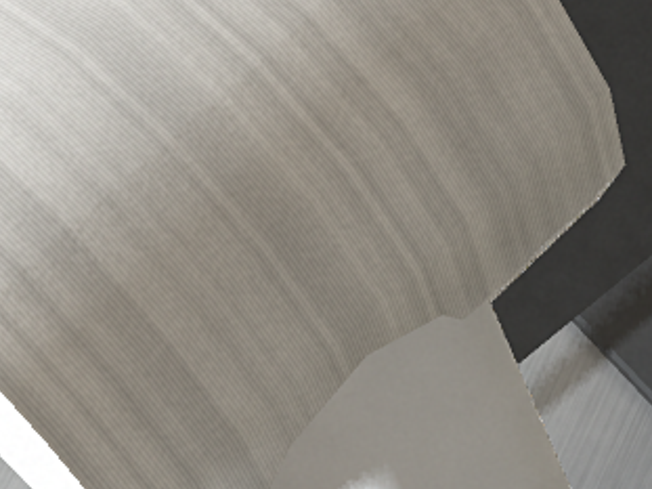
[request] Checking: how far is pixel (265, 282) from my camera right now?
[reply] 0.25m.
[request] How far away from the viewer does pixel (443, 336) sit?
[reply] 0.28m.
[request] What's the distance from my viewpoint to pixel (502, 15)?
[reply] 0.26m.
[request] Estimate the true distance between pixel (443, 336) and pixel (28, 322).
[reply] 0.06m.
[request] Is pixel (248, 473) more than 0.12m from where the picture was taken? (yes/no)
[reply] Yes.
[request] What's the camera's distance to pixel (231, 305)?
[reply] 0.25m.
